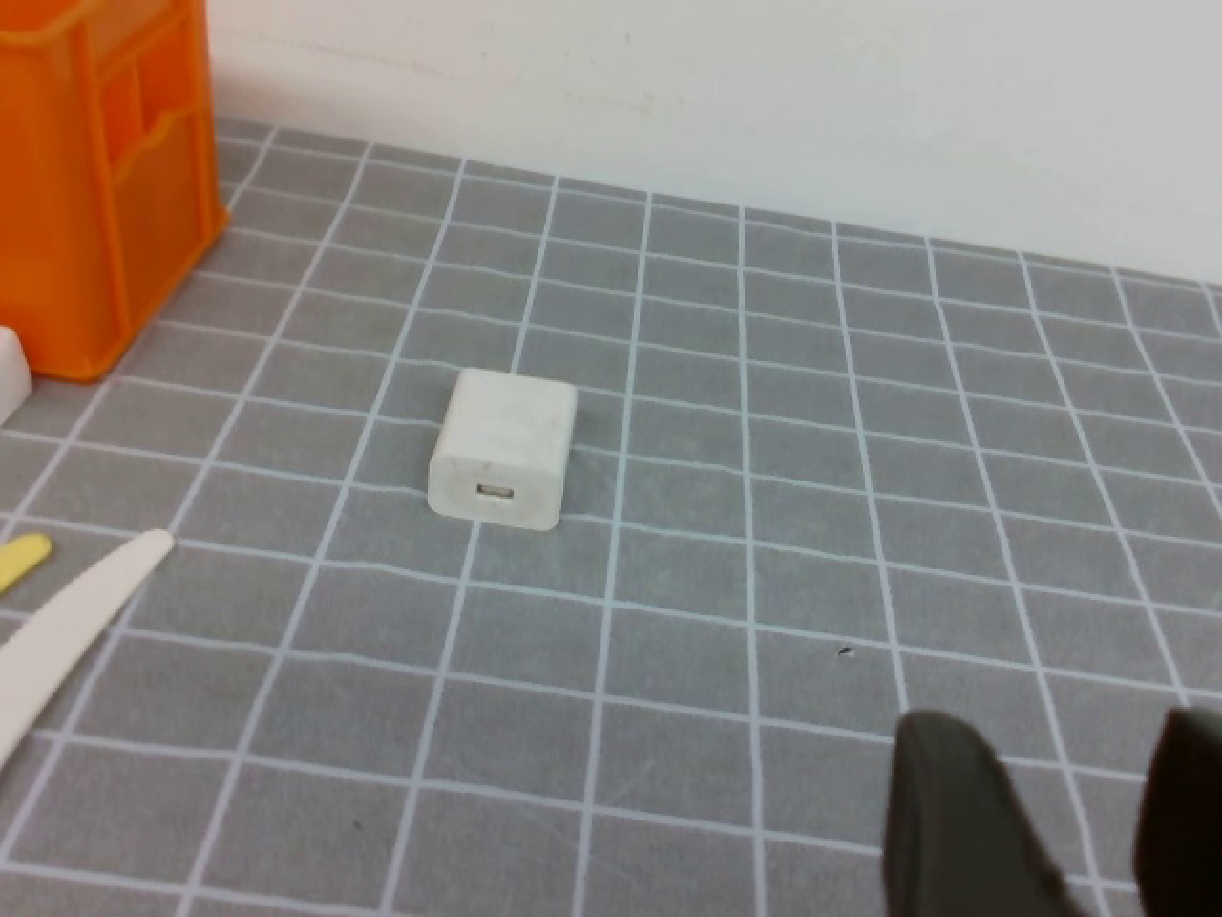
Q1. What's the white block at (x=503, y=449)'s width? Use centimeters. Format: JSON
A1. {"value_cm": 4.5}

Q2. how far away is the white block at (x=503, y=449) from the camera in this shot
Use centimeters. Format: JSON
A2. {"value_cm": 39.0}

